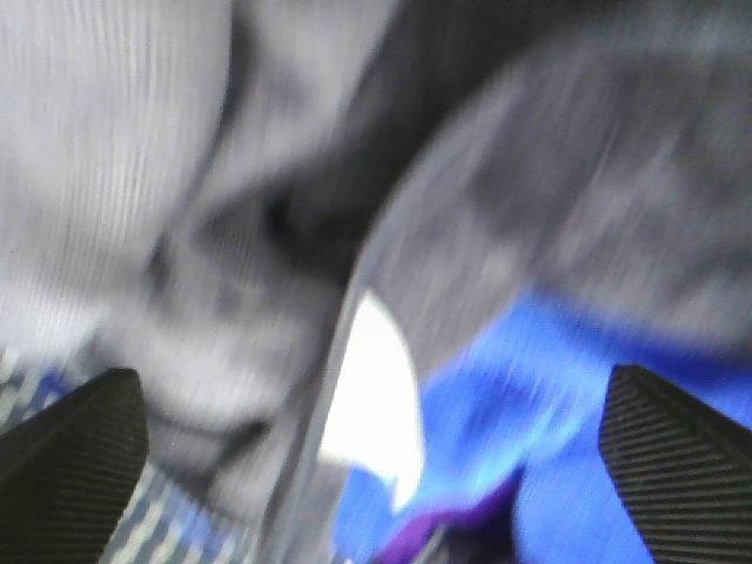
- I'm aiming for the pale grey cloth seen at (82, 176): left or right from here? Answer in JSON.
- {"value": "left"}
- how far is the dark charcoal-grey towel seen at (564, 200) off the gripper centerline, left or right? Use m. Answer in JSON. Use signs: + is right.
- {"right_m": 0.049}
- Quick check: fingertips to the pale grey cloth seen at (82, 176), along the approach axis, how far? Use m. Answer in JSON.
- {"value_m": 0.019}
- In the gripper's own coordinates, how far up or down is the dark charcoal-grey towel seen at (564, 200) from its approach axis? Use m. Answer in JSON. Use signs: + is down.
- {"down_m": -0.034}
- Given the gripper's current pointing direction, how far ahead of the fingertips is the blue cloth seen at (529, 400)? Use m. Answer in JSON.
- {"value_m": 0.035}
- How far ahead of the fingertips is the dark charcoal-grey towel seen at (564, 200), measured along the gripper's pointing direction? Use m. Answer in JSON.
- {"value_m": 0.040}
